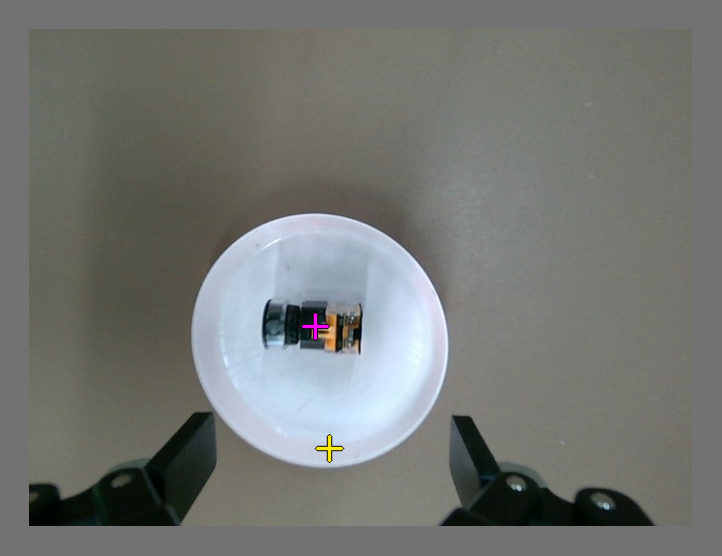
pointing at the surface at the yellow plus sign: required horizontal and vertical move 1.3 centimeters to the left, then 8.3 centimeters down
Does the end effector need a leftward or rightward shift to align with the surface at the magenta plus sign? left
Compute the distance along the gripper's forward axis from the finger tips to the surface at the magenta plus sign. about 10.5 centimeters
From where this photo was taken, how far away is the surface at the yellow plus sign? about 30.1 centimeters
